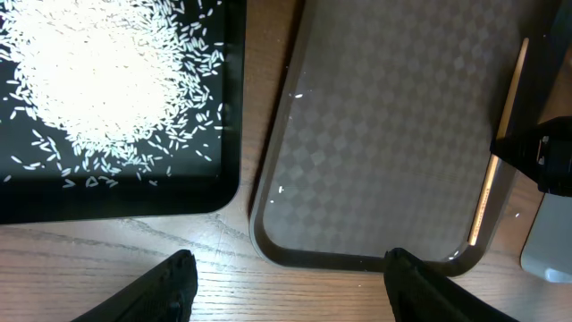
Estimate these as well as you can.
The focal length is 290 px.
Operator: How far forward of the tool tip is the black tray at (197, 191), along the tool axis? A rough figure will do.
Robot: 0.13 m from the fingertips.
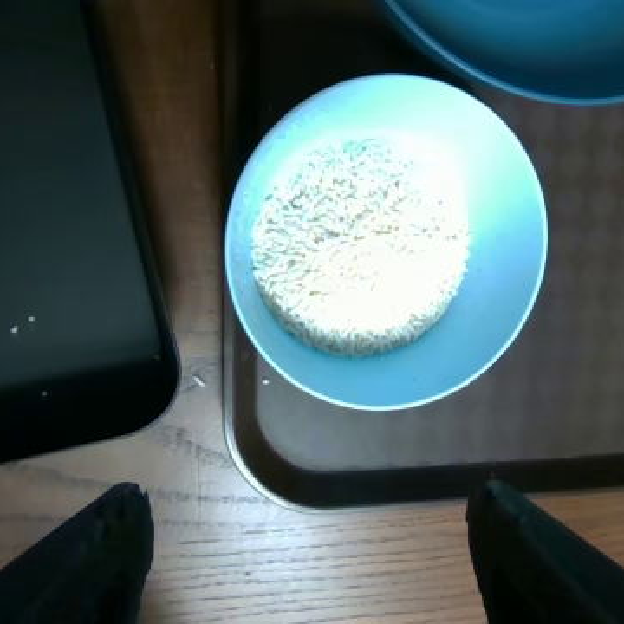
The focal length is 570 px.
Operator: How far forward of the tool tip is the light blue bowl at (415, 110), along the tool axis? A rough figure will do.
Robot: 0.15 m from the fingertips.
